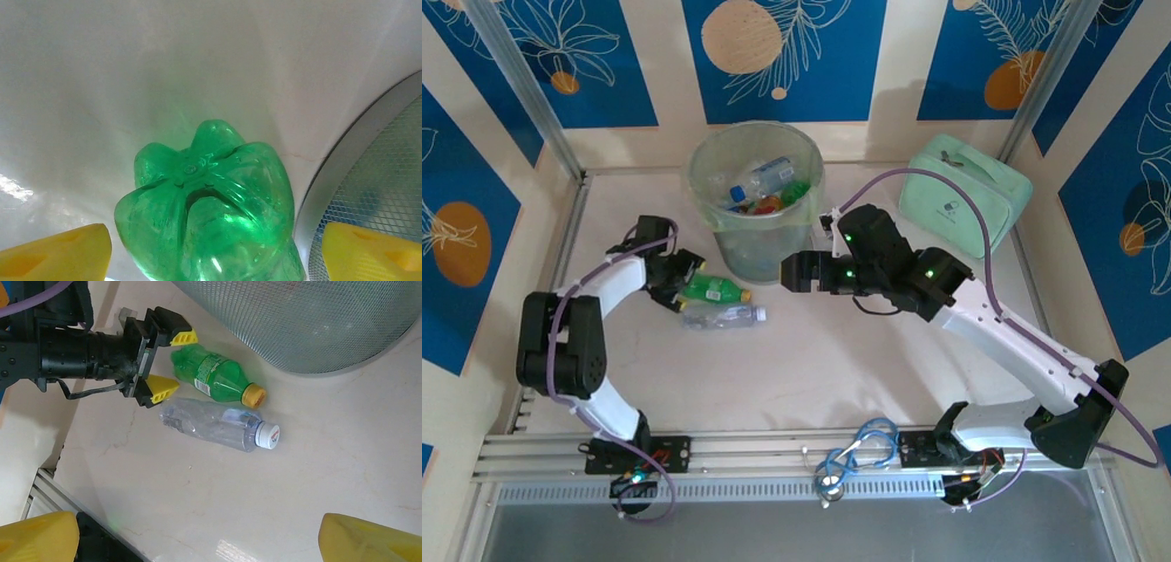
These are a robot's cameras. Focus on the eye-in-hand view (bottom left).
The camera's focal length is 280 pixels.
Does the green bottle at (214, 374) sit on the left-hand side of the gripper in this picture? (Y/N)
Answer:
N
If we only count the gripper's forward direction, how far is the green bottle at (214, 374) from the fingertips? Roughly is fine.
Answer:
Roughly 29 cm ahead of the tips.
